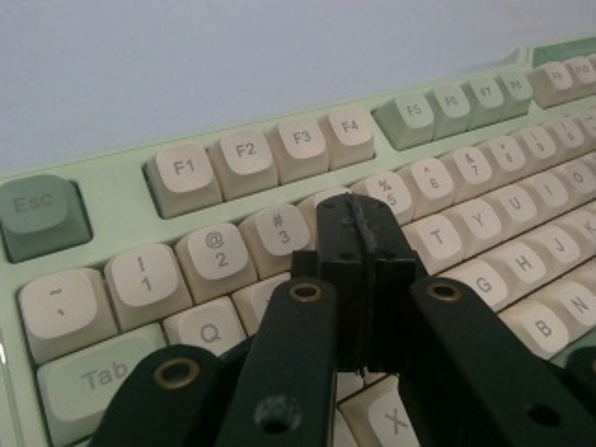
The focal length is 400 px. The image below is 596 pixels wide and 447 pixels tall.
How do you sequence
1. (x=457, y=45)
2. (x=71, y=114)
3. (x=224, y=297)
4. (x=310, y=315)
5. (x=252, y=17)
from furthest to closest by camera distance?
(x=457, y=45) → (x=252, y=17) → (x=71, y=114) → (x=224, y=297) → (x=310, y=315)

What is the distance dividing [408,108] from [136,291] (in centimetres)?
10.8

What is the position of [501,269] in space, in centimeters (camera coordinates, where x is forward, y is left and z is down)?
(12.5, -6.4, 1.4)

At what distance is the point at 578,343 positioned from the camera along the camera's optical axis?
0.123 meters

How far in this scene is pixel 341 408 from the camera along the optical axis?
0.319ft

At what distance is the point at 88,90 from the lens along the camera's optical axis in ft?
0.563

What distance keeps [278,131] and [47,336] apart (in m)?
0.081

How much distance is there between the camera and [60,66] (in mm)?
176

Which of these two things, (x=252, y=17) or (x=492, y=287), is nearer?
(x=492, y=287)

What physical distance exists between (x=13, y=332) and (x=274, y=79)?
0.500 feet

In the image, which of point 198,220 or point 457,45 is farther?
point 457,45

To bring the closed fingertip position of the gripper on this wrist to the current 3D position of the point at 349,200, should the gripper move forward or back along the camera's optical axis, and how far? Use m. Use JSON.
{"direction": "back", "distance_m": 0.018}

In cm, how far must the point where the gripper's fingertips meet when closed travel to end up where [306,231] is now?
1.1

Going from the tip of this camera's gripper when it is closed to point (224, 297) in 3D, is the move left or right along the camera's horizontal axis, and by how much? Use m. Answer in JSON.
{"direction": "left", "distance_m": 0.032}

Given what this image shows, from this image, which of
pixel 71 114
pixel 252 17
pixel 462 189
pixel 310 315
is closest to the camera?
pixel 310 315

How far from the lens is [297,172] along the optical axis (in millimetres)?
127

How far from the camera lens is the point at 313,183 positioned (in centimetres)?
13.0

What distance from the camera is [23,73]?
17.0 cm

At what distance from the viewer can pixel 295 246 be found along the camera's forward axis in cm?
11.1

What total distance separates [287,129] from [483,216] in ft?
0.232

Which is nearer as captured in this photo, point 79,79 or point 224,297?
point 224,297

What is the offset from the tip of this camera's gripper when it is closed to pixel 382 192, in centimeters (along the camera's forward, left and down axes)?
(1.3, -1.4, -1.6)

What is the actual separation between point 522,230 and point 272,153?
0.091 metres

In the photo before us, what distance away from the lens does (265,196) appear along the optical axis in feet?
0.405

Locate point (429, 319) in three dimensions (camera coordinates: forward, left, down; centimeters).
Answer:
(6.4, -2.1, 1.5)

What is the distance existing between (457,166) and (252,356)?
0.355 ft

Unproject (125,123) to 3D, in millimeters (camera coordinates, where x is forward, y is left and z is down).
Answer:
(166, 71, -41)
